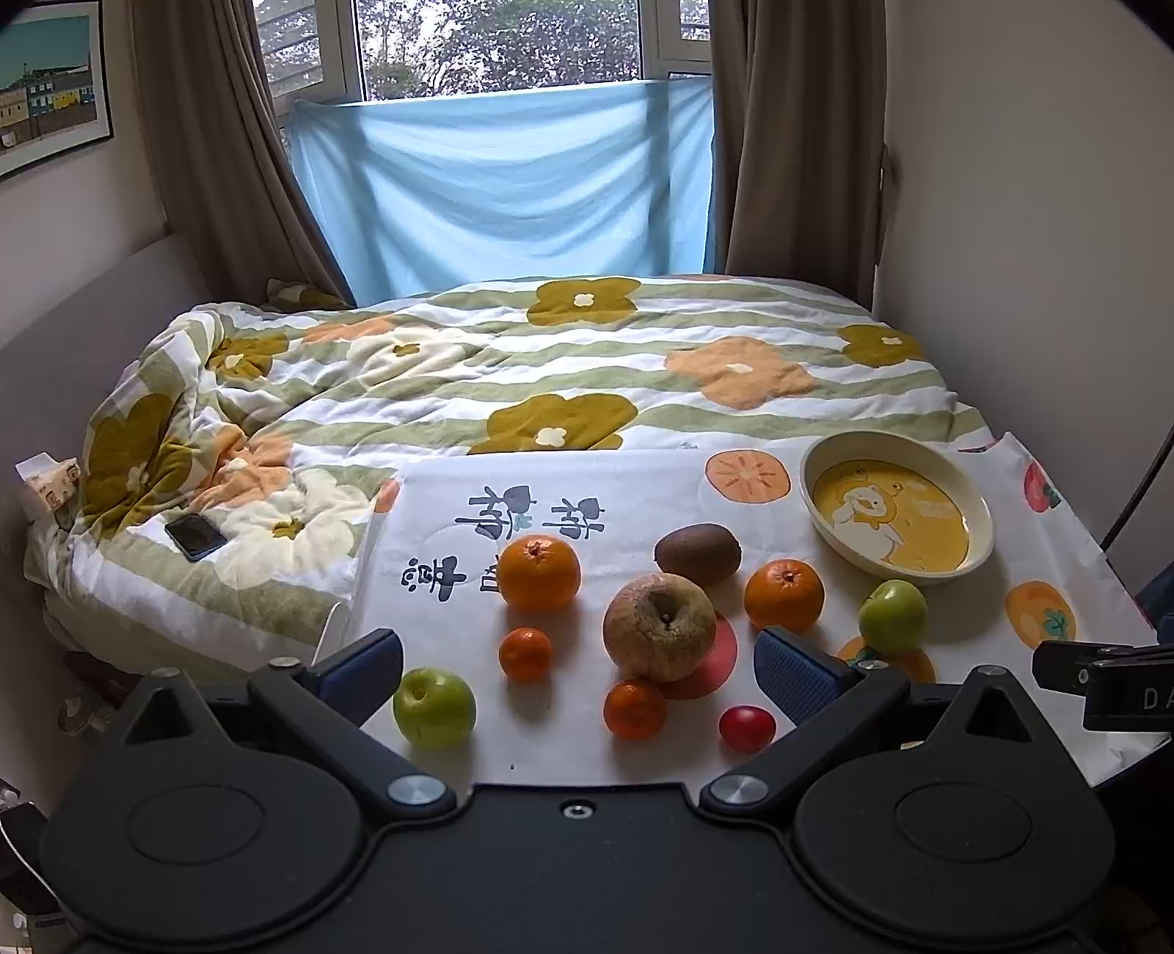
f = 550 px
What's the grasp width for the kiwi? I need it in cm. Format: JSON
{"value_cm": 6.3}
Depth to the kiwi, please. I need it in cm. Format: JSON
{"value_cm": 40.4}
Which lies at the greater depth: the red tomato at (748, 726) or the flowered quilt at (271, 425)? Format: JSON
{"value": "flowered quilt"}
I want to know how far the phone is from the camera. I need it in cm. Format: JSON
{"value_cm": 77.2}
